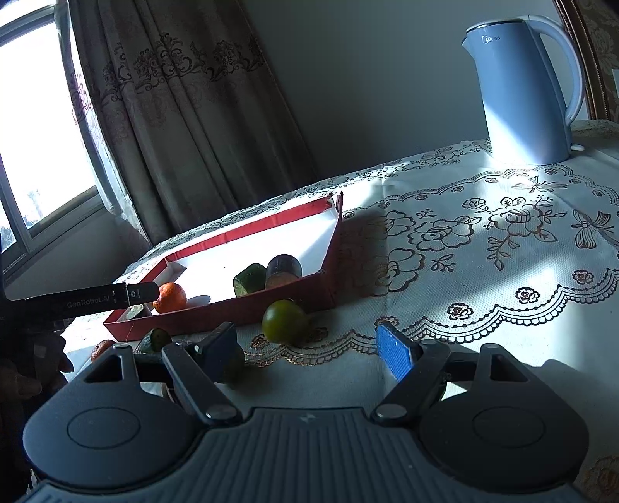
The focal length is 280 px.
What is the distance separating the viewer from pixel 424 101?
96.4 cm

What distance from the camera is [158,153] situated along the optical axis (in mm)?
806

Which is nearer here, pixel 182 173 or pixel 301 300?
pixel 301 300

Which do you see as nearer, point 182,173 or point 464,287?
point 464,287

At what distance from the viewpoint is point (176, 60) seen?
2.691 feet

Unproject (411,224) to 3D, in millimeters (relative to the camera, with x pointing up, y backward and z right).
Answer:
(38, -312, 118)

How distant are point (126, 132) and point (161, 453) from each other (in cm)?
99.7

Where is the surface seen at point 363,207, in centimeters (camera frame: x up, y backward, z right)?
(7.4, -41.5, 8.3)

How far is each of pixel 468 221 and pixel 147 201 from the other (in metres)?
0.891

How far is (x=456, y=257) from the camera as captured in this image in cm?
22.7

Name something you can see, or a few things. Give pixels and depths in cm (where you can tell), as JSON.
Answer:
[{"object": "flowered lace cloth", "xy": [483, 240]}, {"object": "round green fruit", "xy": [284, 322], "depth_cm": 20.8}, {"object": "tray", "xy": [239, 310], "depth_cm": 25.0}, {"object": "small green fruit", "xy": [231, 364]}]

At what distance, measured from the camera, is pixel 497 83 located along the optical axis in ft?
1.009

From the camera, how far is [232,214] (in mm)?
713

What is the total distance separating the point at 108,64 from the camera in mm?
638

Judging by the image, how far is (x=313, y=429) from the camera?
0.052m

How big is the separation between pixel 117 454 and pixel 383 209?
1.255 feet

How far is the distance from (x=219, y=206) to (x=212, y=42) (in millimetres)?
783

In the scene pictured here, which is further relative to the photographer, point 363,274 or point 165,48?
point 165,48
